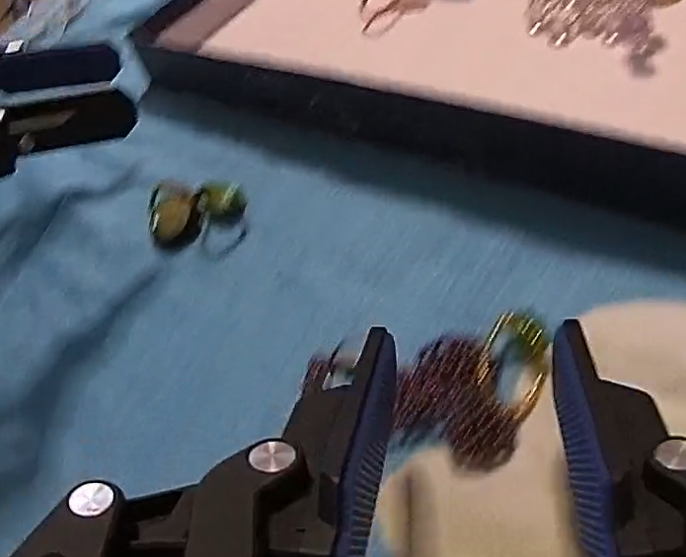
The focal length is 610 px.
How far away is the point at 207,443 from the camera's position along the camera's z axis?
0.541 feet

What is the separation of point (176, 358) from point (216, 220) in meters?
0.056

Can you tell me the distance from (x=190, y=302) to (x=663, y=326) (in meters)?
0.144

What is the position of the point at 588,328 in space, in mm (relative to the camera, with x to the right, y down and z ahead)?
(62, 14, 146)

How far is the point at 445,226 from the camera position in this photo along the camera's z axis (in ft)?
0.599

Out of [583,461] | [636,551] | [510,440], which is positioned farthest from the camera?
[510,440]

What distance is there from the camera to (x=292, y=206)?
0.686ft

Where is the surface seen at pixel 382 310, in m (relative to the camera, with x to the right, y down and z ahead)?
(0.011, 0.009, 0.173)

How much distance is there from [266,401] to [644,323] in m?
0.103

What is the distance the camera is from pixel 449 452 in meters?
0.142

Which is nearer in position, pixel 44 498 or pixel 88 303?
pixel 44 498

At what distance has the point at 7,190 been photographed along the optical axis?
0.933 ft

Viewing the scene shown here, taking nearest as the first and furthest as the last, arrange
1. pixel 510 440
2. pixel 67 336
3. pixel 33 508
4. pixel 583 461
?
pixel 583 461 < pixel 510 440 < pixel 33 508 < pixel 67 336

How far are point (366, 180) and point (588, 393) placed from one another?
0.129m

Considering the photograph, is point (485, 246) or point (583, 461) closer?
point (583, 461)

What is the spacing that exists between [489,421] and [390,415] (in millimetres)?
37

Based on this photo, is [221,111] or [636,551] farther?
[221,111]

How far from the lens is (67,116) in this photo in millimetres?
174

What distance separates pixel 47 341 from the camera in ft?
0.687

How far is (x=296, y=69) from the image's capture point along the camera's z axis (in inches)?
8.06

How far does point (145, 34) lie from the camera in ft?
0.928

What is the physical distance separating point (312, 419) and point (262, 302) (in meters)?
0.098

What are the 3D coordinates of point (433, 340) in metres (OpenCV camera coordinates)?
(0.024, 0.017, 0.159)
